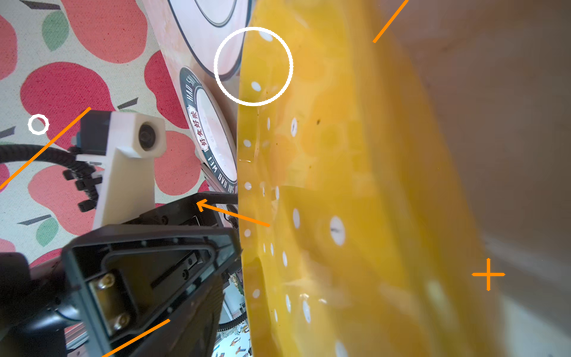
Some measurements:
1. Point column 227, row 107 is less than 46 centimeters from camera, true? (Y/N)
Y
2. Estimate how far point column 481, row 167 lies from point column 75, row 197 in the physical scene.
69.3 centimeters
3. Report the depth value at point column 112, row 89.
44.0 centimeters
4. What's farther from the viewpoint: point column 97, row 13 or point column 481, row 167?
point column 97, row 13
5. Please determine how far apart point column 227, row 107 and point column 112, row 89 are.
39.0 centimeters
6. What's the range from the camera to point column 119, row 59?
43.1 centimeters
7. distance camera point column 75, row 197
46.5 centimeters
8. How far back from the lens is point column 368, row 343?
8.0 centimeters
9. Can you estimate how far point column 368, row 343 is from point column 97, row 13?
62.7 centimeters
